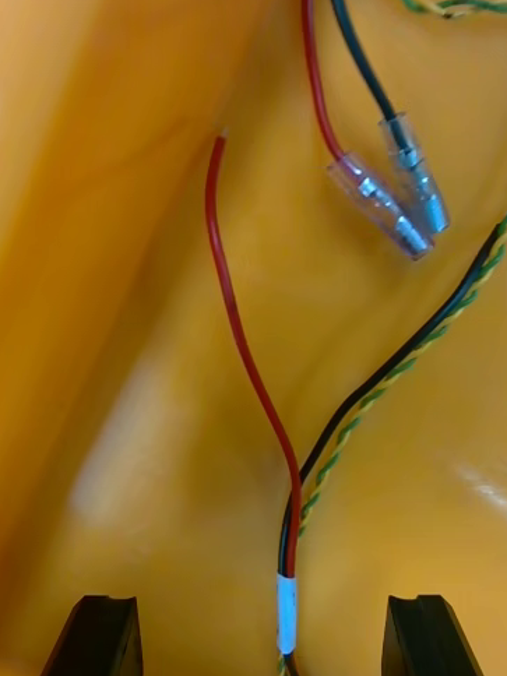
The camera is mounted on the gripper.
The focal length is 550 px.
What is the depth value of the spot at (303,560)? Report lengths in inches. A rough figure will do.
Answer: About 5in.
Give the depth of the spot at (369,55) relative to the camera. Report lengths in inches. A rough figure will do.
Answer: About 4in.
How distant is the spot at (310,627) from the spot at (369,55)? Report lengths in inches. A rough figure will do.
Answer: About 5in.
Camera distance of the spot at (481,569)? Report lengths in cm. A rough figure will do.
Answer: About 13cm.
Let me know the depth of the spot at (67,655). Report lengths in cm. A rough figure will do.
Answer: About 9cm.
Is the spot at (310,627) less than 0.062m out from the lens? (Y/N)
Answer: N.
